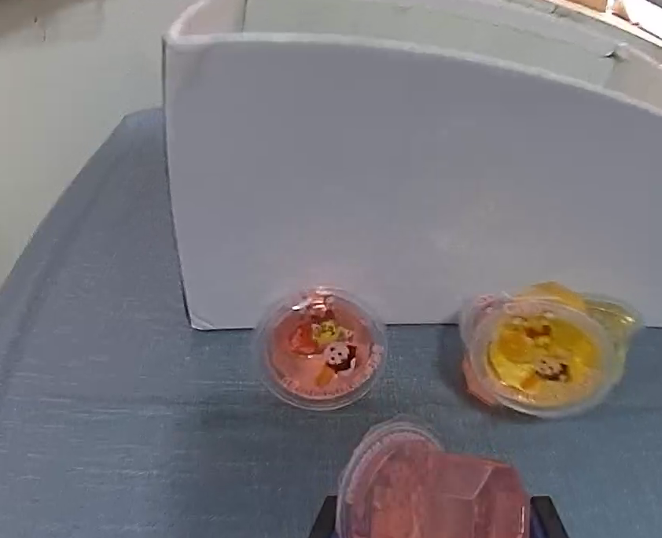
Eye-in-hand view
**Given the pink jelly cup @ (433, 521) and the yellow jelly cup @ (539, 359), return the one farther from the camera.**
The yellow jelly cup.

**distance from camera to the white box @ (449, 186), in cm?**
About 16.4 cm.

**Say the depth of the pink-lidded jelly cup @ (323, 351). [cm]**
About 16.6 cm.

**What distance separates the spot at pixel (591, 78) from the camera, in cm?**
About 32.7 cm.

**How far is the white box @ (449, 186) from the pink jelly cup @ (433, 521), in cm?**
About 11.3 cm.

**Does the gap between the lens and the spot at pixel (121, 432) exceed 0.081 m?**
Yes.

